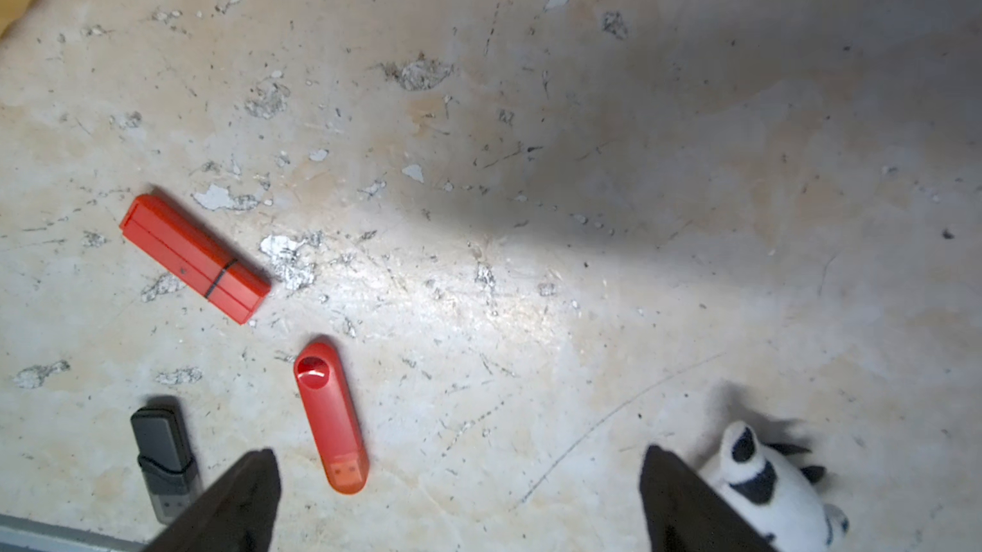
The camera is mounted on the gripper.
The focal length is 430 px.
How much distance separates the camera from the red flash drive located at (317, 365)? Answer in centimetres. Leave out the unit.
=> 17.0
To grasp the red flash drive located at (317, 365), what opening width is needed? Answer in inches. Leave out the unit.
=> 0.7
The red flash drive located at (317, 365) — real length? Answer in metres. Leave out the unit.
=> 0.066
